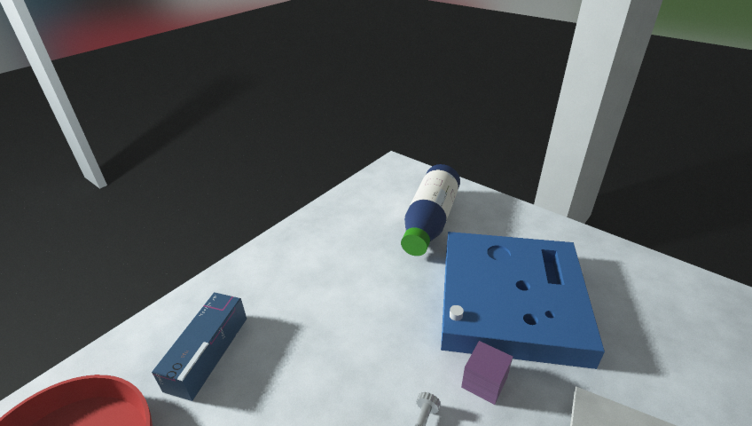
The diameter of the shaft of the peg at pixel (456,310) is 1.2 centimetres.
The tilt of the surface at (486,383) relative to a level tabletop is 90 deg.
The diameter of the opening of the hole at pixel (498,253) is 2.4 centimetres.
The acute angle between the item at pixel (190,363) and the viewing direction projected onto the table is 18 deg.
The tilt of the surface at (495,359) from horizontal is 0 deg.
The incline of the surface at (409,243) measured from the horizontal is 90 deg.
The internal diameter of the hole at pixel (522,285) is 1.4 centimetres.
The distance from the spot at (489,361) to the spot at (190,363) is 24.6 centimetres.
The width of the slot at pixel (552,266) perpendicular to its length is 1.6 centimetres.
